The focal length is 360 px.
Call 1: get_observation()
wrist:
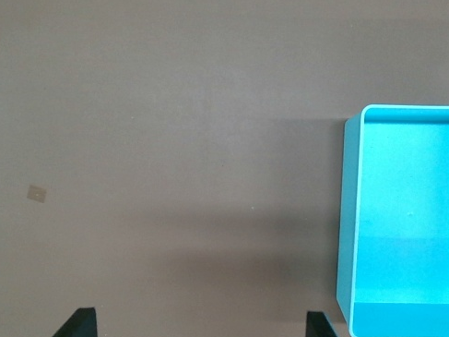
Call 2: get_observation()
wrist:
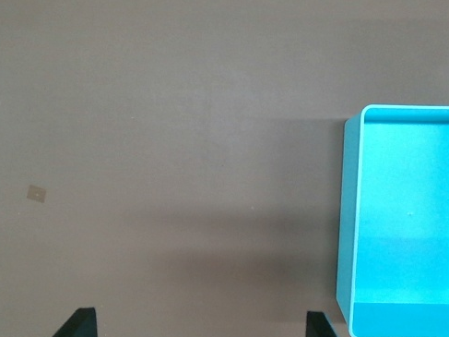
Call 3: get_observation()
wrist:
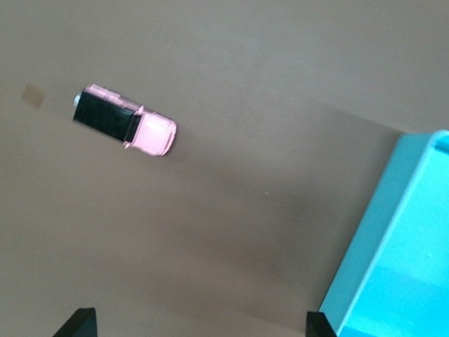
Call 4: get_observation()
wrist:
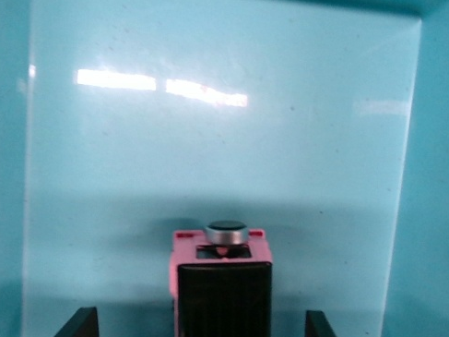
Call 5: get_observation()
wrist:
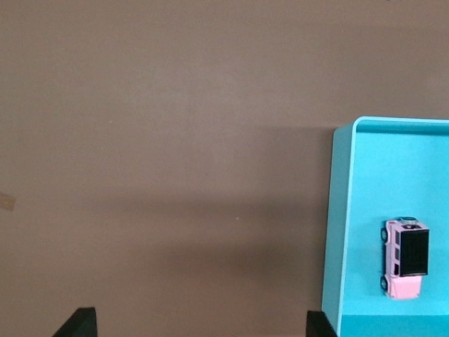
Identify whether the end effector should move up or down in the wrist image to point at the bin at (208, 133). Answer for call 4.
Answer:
Up.
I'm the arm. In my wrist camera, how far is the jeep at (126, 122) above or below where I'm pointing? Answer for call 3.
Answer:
Up by 4.3 inches.
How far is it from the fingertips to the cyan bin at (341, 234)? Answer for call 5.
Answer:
14.0 inches.
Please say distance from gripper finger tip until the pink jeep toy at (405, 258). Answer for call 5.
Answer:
17.6 inches.
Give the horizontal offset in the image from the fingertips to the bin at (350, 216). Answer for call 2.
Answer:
Right by 7.4 inches.
